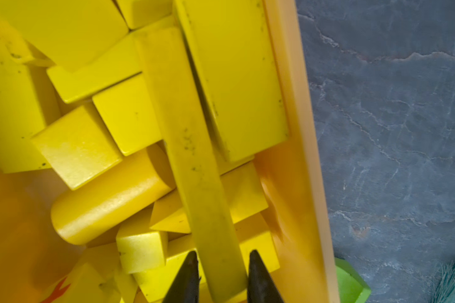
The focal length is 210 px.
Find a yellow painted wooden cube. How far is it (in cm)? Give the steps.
Position in the image: (77, 145)
Edge pixels: (50, 164), (107, 129)
Apparent size = √((107 − 50)² + (164 − 129)²) = 67 px
Actual size ≈ 3.1 cm
Depth = focal length × actual size / apparent size = 210 × 3.1 / 67 = 9.7 cm
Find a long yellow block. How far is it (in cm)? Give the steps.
Position in the image: (241, 53)
Edge pixels: (198, 75), (272, 52)
Apparent size = √((272 − 198)² + (75 − 52)²) = 77 px
Actual size ≈ 2.8 cm
Depth = focal length × actual size / apparent size = 210 × 2.8 / 77 = 7.6 cm
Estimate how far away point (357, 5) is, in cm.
13.4
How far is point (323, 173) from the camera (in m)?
0.162
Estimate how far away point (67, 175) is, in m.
0.103
